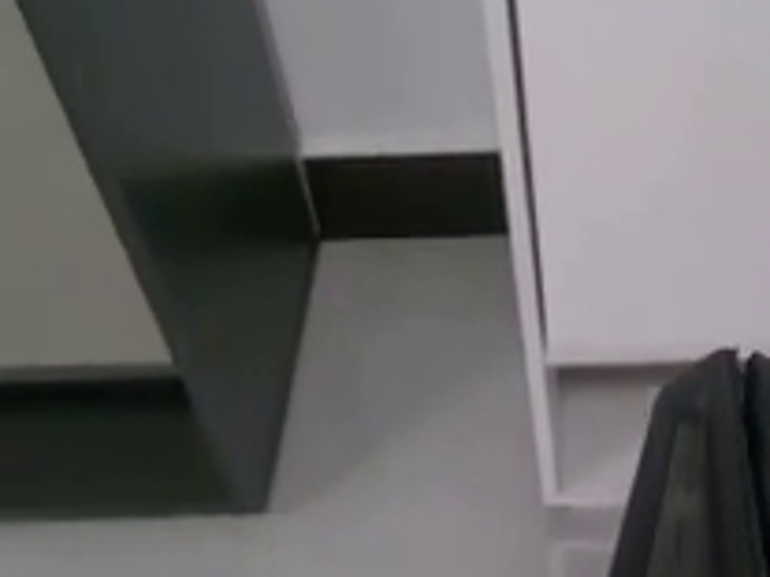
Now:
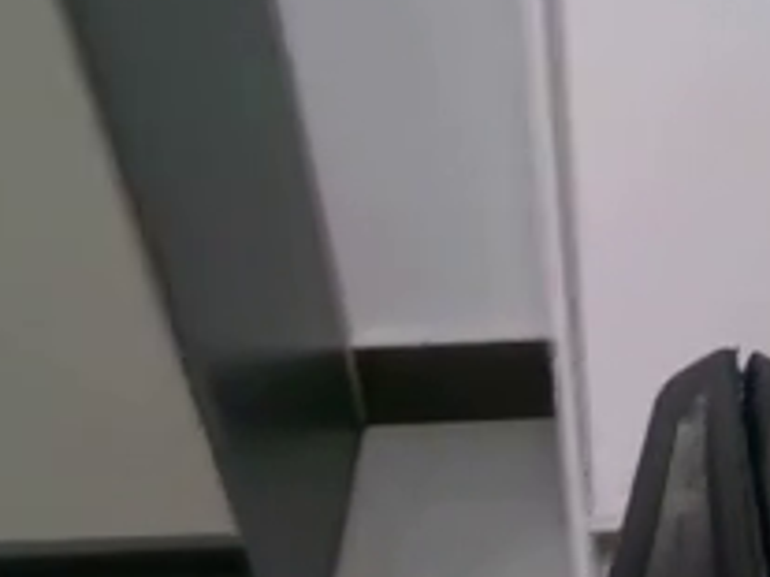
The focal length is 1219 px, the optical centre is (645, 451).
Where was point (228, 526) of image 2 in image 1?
[165, 357]
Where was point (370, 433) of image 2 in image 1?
[324, 248]
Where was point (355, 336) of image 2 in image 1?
[305, 146]
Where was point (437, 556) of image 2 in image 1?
[394, 382]
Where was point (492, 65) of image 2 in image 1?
out of view
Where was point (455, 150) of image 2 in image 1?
out of view
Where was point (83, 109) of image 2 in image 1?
out of view
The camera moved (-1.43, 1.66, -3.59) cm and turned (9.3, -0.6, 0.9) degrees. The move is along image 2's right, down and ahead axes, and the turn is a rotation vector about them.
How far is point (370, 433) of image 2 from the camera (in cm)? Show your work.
Match in image 1: (324, 248)
Lens distortion: small
With the camera's turn undone = (324, 248) rotated by (-9.3, 0.6, -0.9) degrees = (340, 453)
Parallax in x = 340 - 370 = -30 px
Pixels from centre = 340 - 645 = -305 px
Depth = (focal length × move right - pixels from centre × move ahead) / parallax = (1219 × (-1.43) - (-305) × (-3.59)) / (-30) = (-1743.17 - 1094.95) / (-30) = -2838.12 / (-30) = 94.6 cm
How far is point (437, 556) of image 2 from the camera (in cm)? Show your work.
Match in image 1: (394, 382)
Lens distortion: small
With the camera's turn undone = (394, 382) rotated by (-9.3, 0.6, -0.9) degrees = (407, 584)
Parallax in x = 407 - 437 = -30 px
Pixels from centre = 407 - 645 = -238 px
Depth = (focal length × move right - pixels from centre × move ahead) / parallax = (1219 × (-1.43) - (-238) × (-3.59)) / (-30) = (-1743.17 - 854.42) / (-30) = -2597.59 / (-30) = 86.6 cm
